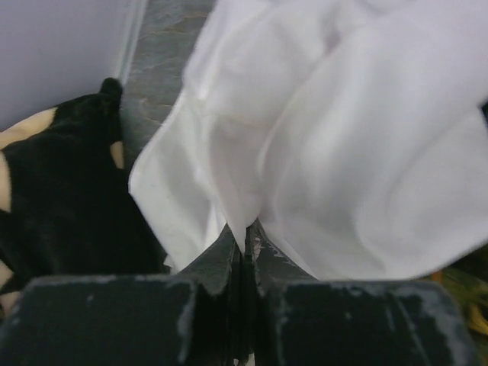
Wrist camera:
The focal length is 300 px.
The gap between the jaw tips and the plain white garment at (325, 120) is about 8.2 cm.
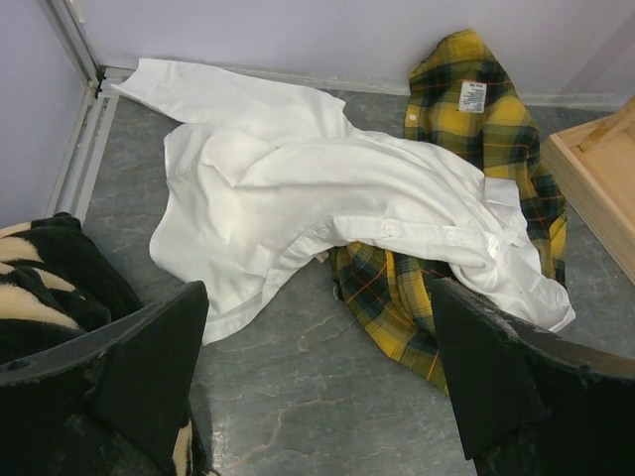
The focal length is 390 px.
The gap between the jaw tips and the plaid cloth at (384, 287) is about 32.8 cm.
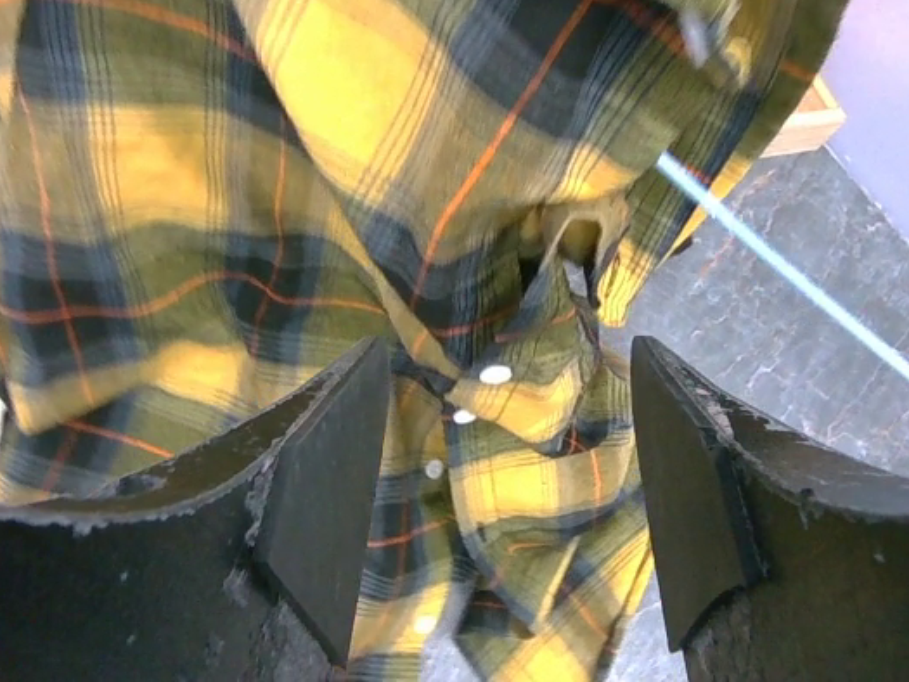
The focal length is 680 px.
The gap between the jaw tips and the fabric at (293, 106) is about 10.2 cm.
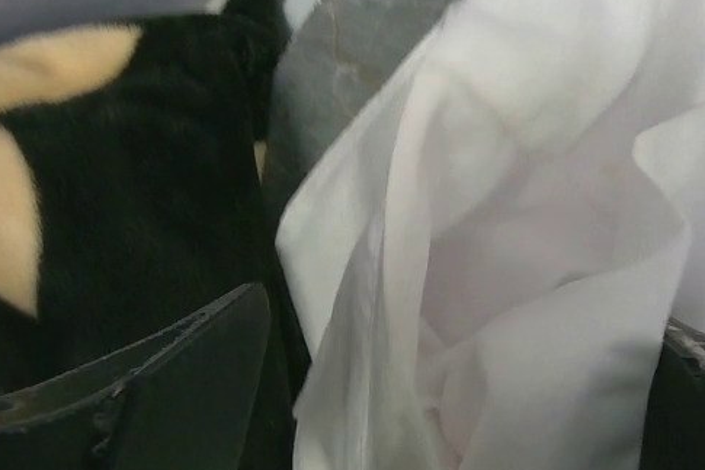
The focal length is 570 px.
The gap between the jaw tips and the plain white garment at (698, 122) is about 9.9 cm.
